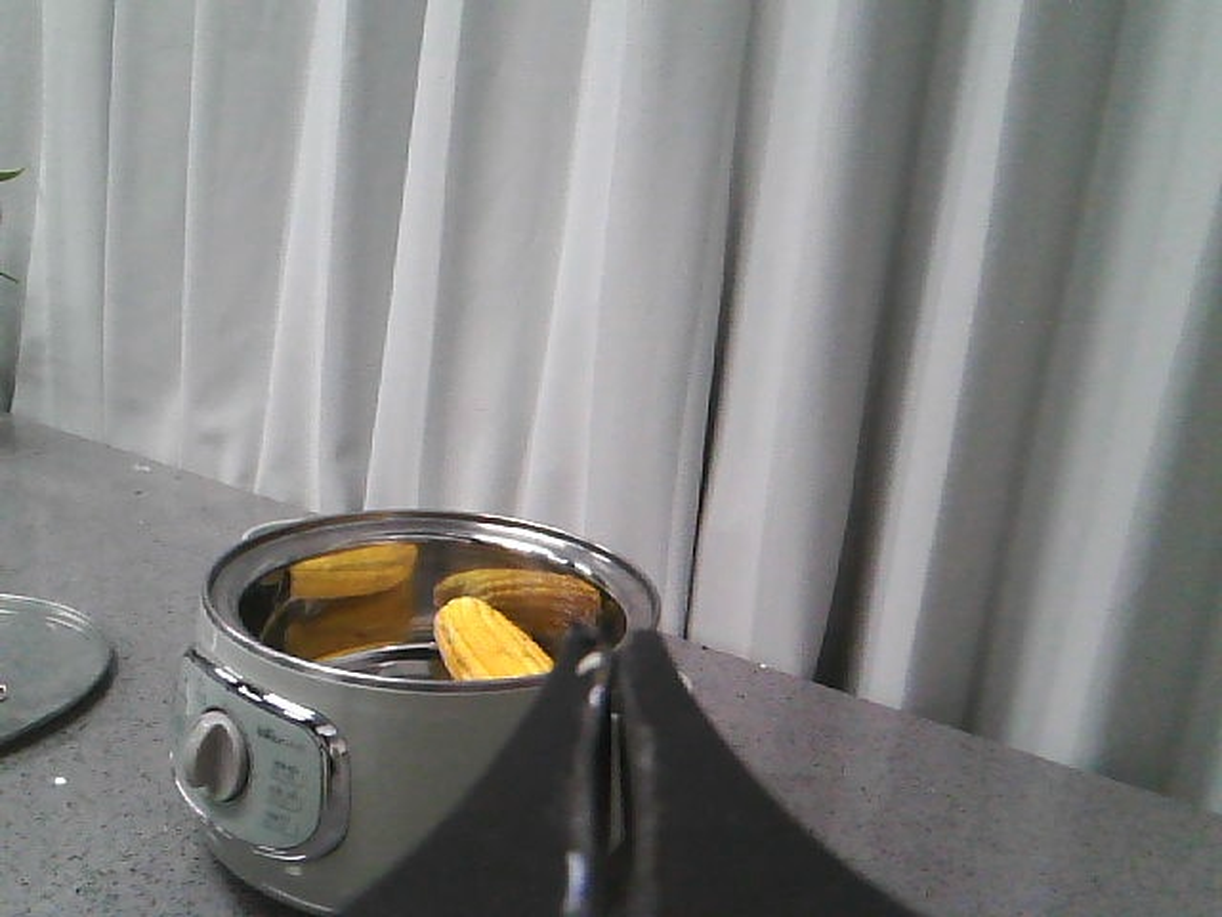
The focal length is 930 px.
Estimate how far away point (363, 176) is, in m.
0.911
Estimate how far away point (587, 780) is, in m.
0.081
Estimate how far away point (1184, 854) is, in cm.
57.6
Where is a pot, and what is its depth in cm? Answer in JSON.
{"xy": [329, 744], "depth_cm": 39.5}
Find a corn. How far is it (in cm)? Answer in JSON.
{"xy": [482, 644], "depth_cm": 52.5}
